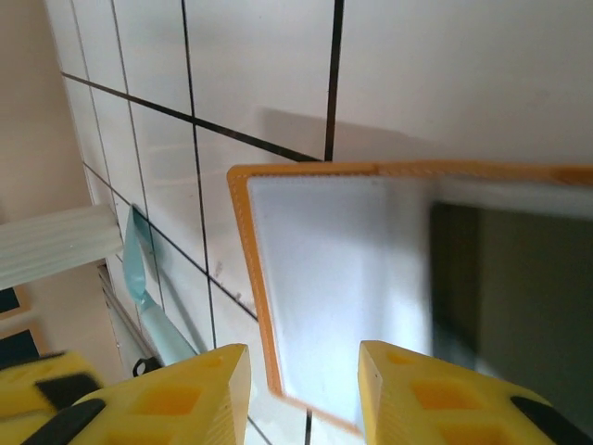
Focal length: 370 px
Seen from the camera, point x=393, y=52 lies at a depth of 0.098 metres.
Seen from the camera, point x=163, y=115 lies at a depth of 0.222 metres.
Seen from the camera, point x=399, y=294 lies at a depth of 0.105 metres.
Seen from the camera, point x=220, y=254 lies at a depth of 0.218 metres.
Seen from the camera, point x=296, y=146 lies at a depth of 0.138 metres.
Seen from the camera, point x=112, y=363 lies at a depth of 0.659 metres.
